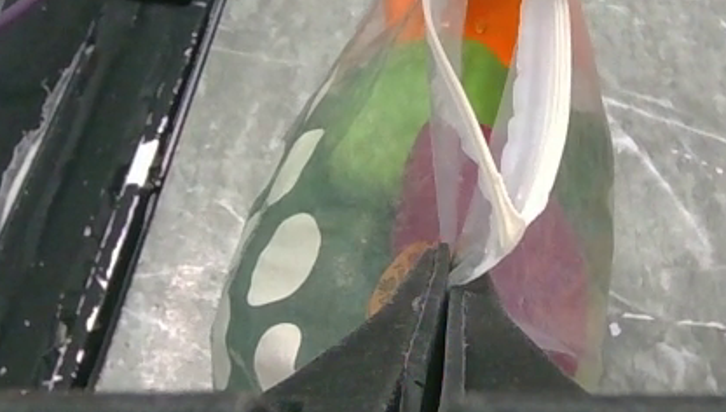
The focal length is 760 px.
Taking point (x=424, y=189) as the reference, point (x=67, y=88) is farther away by 12.0 inches.
Point (x=53, y=220) sits 16.9 inches from the camera.
The real-world distance between point (x=2, y=27) and point (x=61, y=137) is approximately 2.6 inches.
Point (x=133, y=41) appears at a camera distance of 19.2 inches.
Seen from the camera, point (x=2, y=27) lies at a depth of 17.6 inches.
